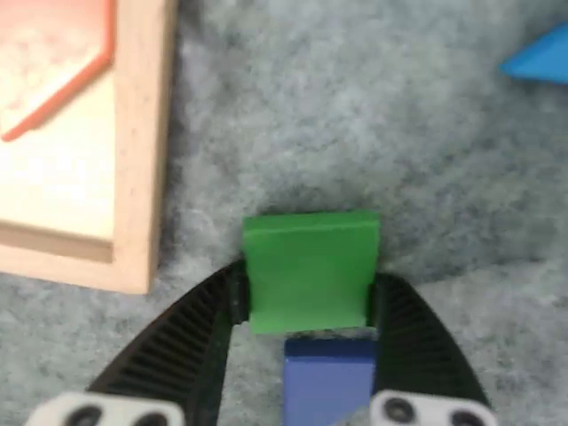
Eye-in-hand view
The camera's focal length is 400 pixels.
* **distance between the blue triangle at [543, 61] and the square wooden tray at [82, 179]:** 4.3 inches
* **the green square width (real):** 1.4 inches
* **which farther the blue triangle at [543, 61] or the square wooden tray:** the square wooden tray
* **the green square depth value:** 4.2 inches
